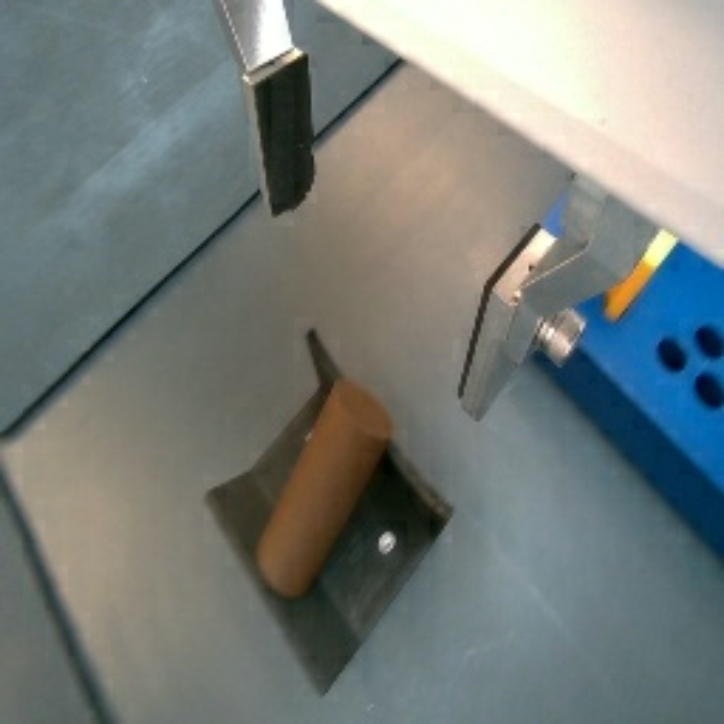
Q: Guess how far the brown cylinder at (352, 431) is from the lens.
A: 24 centimeters
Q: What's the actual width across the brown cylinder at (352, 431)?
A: 4 centimeters
